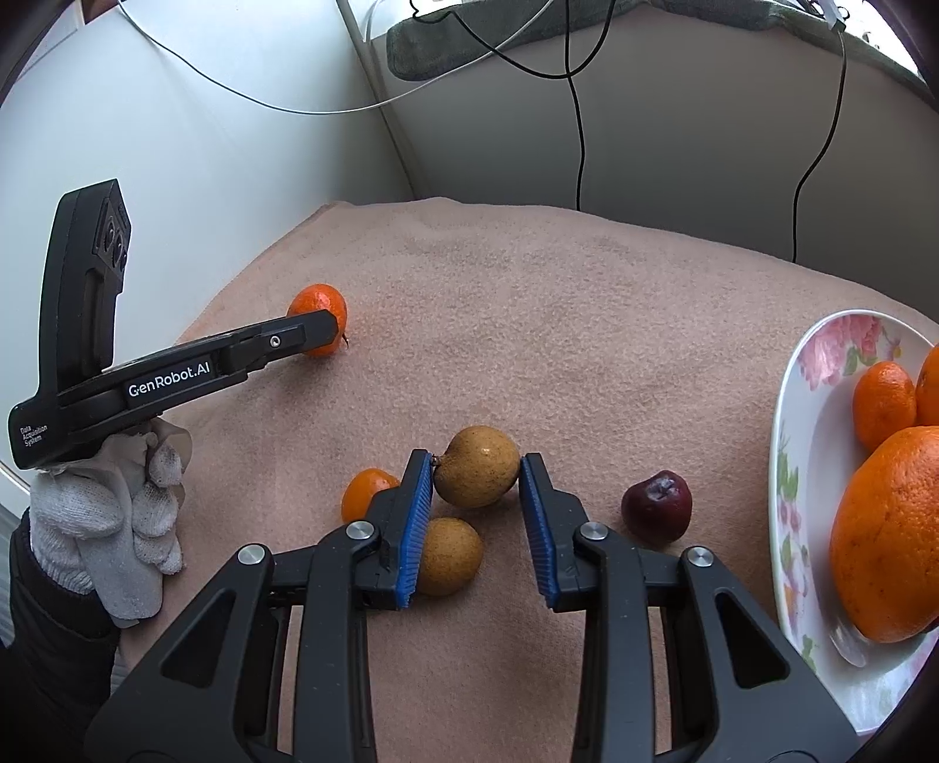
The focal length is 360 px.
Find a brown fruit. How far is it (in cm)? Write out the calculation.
Pixel: (477, 470)
Opposite edges: (454, 505), (501, 432)
Size in the image = sqrt((501 - 454)^2 + (505 - 432)^2) = 87 px
Real size: about 3.0 cm
Depth = focal length * real size / size in the image = 360 * 3.0 / 87 = 12.4 cm
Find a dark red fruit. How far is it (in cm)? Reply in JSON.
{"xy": [657, 507], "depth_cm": 9.5}
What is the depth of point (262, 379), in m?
0.21
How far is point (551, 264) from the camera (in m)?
0.20
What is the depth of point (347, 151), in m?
0.38
